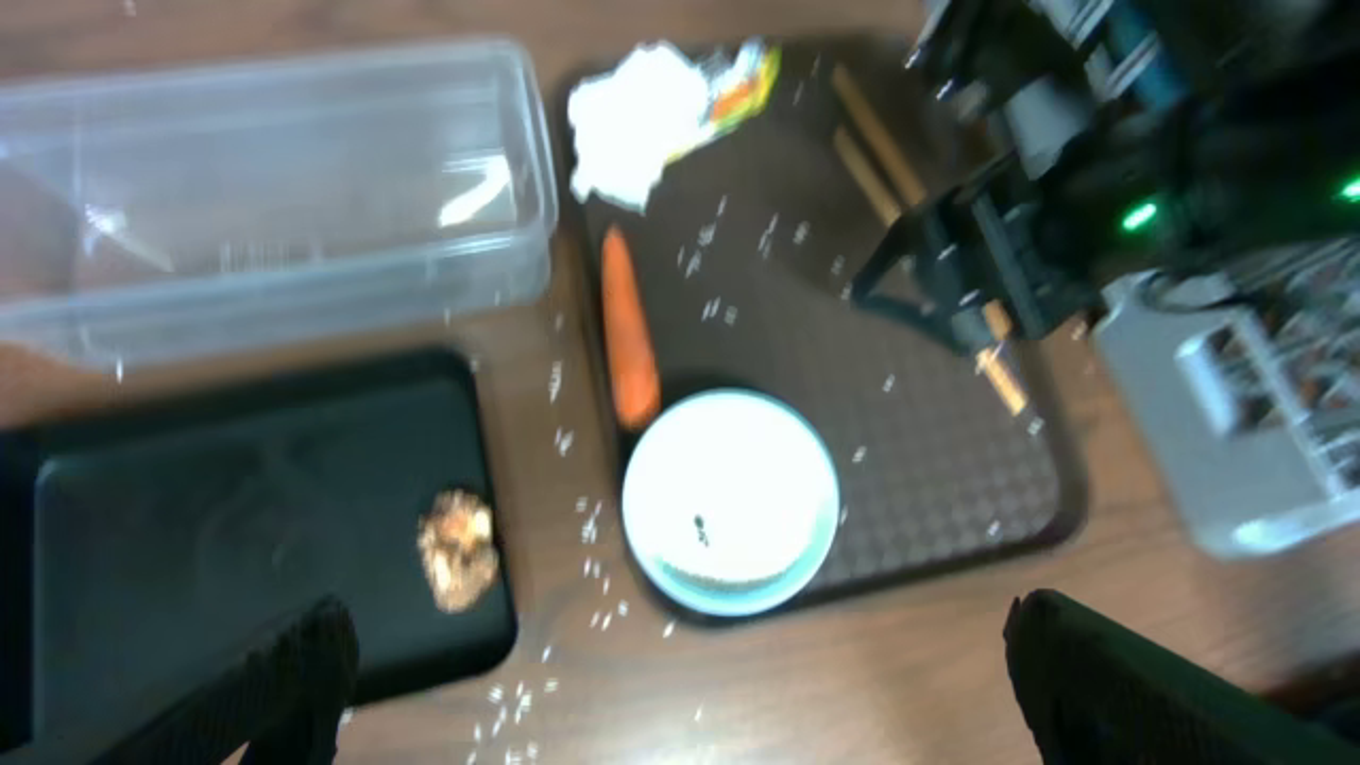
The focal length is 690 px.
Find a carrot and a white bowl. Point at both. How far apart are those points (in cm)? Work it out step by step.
Carrot: pixel (634, 379), depth ≈ 41.8 cm
White bowl: pixel (729, 479), depth ≈ 41.8 cm
Difference across the image ≈ 8.3 cm
Depth difference = 41.8 - 41.8 = 0.0 cm
Straight-line distance = √(difference across the image² + depth difference²) = √(8.3² + 0.0²) = 8.3 cm
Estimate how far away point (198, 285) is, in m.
0.338
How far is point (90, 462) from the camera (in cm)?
40.0
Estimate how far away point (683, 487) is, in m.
0.415
